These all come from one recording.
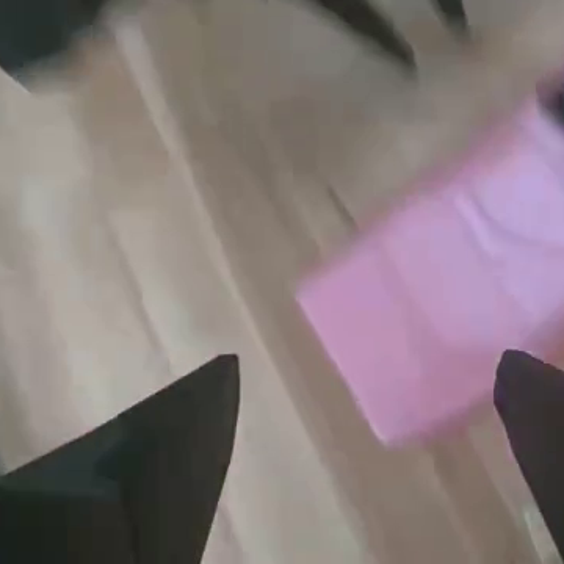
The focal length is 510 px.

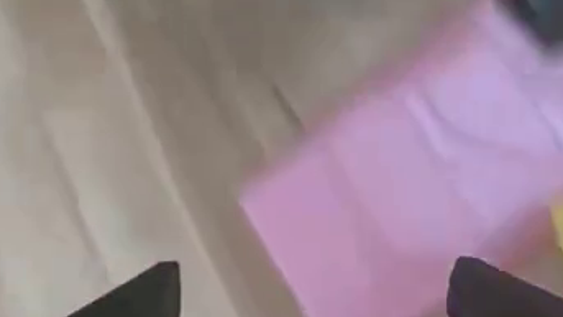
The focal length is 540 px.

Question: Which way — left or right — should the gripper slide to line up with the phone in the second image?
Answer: right

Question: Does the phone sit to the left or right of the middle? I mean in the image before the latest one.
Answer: right

